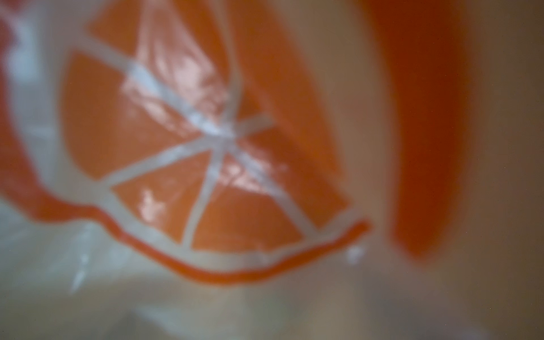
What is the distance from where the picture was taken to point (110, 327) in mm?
60

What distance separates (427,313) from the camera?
0.163m

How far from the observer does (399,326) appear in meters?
0.065

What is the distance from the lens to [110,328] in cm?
6.0

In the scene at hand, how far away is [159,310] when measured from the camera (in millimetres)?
82

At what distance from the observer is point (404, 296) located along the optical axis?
0.168m

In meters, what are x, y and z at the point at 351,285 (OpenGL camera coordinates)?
(0.070, -0.093, -0.156)

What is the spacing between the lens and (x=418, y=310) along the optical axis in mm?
165

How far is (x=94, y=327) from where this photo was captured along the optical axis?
13.3cm

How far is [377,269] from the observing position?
171 millimetres
